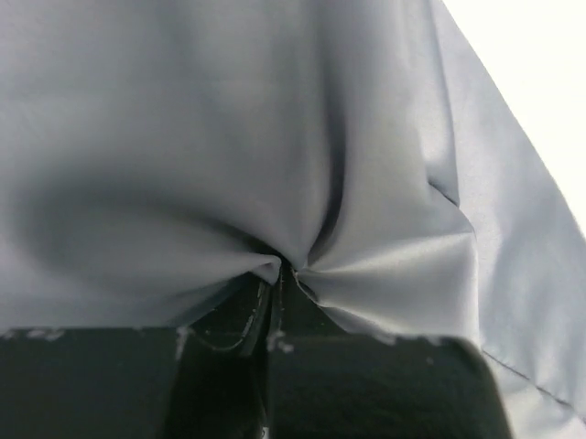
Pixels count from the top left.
[request] How far back from the lens is the spot at [187, 18]? [mm] Digits only.
[reply] 133
[request] How far back from the lens is the spot at [255, 411]? [mm] Digits only.
[reply] 67
[request] How far back from the lens is the spot at [75, 47]? [mm] Digits only.
[reply] 126
[request] How far back from the lens is the spot at [189, 137]? [mm] Digits only.
[reply] 139
[request] How far back from the lens is the spot at [493, 63]? [mm] Digits only.
[reply] 182
[request] How far back from the lens is the spot at [432, 289]? [mm] Digits only.
[reply] 179
